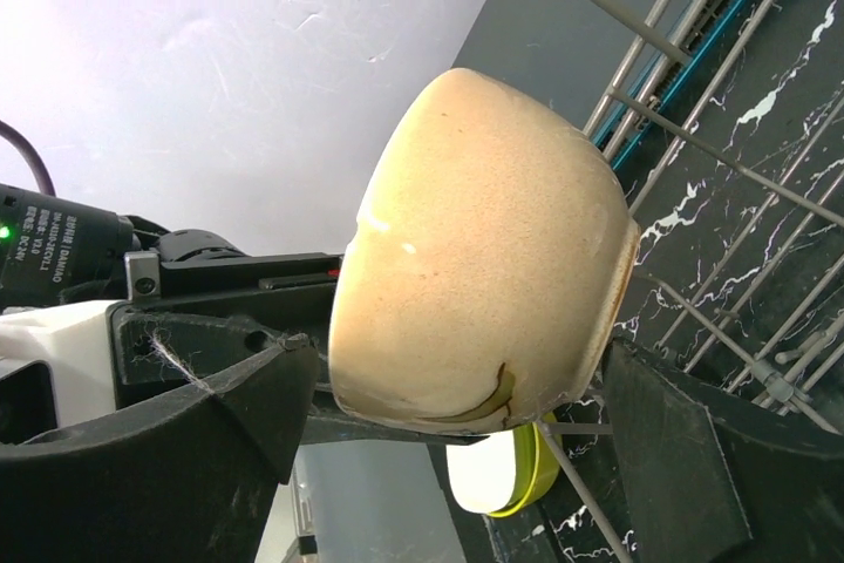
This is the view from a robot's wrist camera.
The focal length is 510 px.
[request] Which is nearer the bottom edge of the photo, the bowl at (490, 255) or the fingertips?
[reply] the fingertips
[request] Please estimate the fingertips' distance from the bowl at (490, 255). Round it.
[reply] 4 centimeters
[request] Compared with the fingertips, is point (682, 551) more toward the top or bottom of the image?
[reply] bottom
